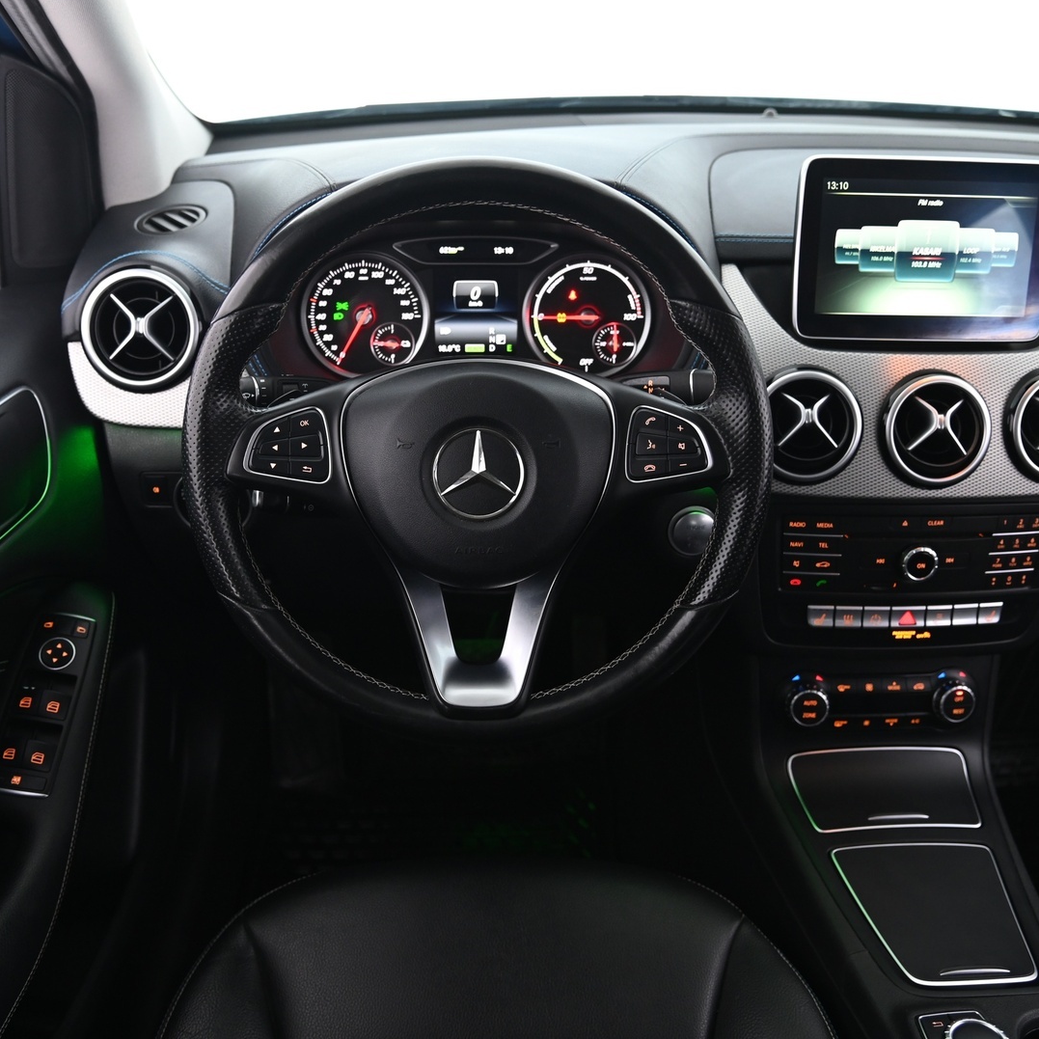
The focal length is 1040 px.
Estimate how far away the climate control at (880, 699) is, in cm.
93.9
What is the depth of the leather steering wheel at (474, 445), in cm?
68.2
